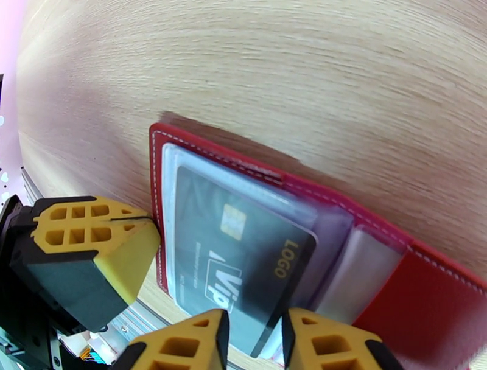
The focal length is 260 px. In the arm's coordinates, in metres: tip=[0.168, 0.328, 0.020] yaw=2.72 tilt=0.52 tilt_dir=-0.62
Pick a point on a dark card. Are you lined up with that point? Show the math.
Dark card: at (237, 249)
Going straight down, the gripper lands at: (262, 313)
Offset right in the picture ~ -0.011 m
Offset up in the picture ~ 0.027 m
Picture right, in the arm's axes = (cos(yaw), sin(yaw)) = (cos(2.72), sin(2.72)) = (-0.912, 0.409)
Picture up, in the arm's axes = (-sin(yaw), cos(yaw)) = (-0.409, -0.912)
Move = offset right * picture right + offset up * picture up = -0.011 * (-0.912, 0.409) + 0.027 * (-0.409, -0.912) = (-0.001, -0.029) m
New position = tip + move = (0.168, 0.328) + (-0.001, -0.029) = (0.167, 0.299) m
Distance to move = sqrt((-0.001)**2 + (-0.029)**2) = 0.029 m
Lined up (within 0.02 m)? 0.029 >= 0.02, so no
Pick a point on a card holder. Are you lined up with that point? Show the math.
Card holder: at (439, 305)
Going straight down, the gripper lands at: (262, 313)
Offset right in the picture ~ 0.063 m
Offset up in the picture ~ 0.021 m
Picture right, in the arm's axes = (cos(yaw), sin(yaw)) = (cos(2.72), sin(2.72)) = (-0.912, 0.409)
Picture up, in the arm's axes = (-sin(yaw), cos(yaw)) = (-0.409, -0.912)
Move = offset right * picture right + offset up * picture up = 0.063 * (-0.912, 0.409) + 0.021 * (-0.409, -0.912) = (-0.066, 0.007) m
New position = tip + move = (0.168, 0.328) + (-0.066, 0.007) = (0.102, 0.335) m
Distance to move = sqrt((-0.066)**2 + 0.007**2) = 0.066 m
Lined up (within 0.02 m)? 0.066 >= 0.02, so no
